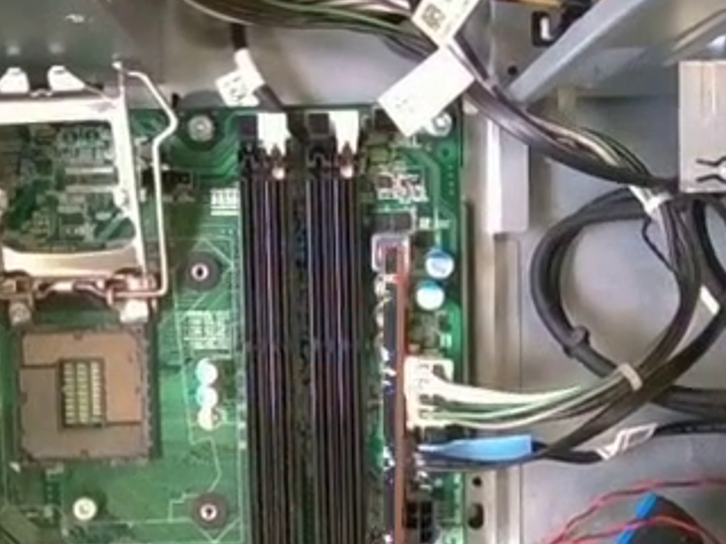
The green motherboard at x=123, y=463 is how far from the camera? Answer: 281 mm.
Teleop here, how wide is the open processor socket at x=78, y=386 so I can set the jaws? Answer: 40 mm, roughly.
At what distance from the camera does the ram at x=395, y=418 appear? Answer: Roughly 267 mm.
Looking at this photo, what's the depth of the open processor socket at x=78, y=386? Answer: I'd estimate 278 mm.
